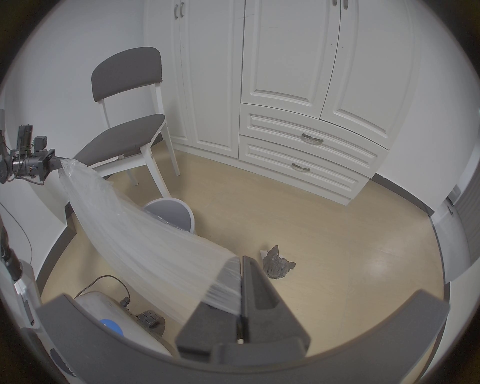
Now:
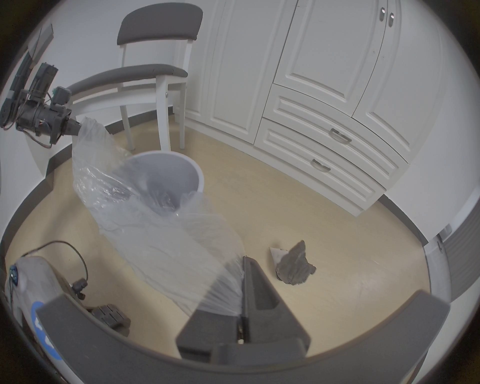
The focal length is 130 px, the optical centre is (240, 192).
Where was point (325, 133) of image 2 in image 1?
[297, 139]
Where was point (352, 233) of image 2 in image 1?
[341, 224]
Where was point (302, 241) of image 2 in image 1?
[276, 246]
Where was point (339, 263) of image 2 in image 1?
[327, 254]
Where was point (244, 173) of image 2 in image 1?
[234, 187]
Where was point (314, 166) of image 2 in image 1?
[295, 169]
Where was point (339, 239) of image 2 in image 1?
[326, 232]
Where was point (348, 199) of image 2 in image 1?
[333, 191]
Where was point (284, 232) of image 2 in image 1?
[272, 235]
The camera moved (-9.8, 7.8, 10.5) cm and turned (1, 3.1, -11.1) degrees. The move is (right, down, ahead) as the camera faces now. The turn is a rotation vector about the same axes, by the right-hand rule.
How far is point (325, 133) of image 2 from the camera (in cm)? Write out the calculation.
Same point in image 1: (297, 139)
Lens distortion: too large to triangulate
Depth ≈ 51.6 cm
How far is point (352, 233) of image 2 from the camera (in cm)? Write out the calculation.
Same point in image 1: (341, 224)
Lens distortion: too large to triangulate
Depth ≈ 55.3 cm
